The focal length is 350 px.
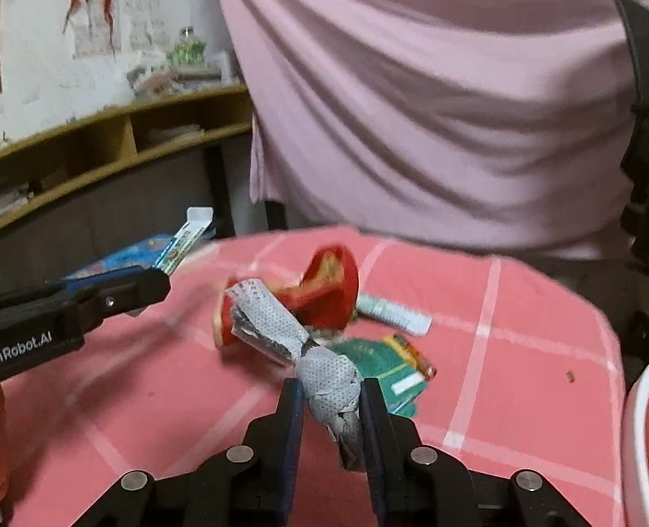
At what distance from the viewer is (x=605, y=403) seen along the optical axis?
0.151 meters

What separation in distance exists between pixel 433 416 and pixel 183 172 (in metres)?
1.349

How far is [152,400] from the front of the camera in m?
0.176

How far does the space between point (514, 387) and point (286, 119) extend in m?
1.015

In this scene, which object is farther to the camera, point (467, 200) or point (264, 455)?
point (467, 200)

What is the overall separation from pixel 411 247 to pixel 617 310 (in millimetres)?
1029

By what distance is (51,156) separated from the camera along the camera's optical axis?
2.403ft

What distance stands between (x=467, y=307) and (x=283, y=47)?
1009mm

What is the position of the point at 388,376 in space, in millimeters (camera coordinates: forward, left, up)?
(163, -32, -55)

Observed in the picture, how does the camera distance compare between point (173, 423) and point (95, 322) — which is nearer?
point (95, 322)

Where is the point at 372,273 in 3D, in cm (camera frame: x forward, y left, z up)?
(28.8, -4.0, -0.8)

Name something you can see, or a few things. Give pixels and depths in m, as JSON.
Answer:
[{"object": "red paper cup", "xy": [324, 289], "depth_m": 0.181}, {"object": "green wrapper", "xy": [381, 368], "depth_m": 0.167}, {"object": "small white packet", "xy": [395, 312], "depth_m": 0.242}]

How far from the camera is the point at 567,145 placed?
2.318 ft

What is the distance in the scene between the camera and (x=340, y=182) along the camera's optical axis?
1037 mm

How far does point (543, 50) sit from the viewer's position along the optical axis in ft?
2.082

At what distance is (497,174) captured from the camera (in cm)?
83.7

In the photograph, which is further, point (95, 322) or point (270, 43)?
point (270, 43)

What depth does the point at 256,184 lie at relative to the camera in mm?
1146
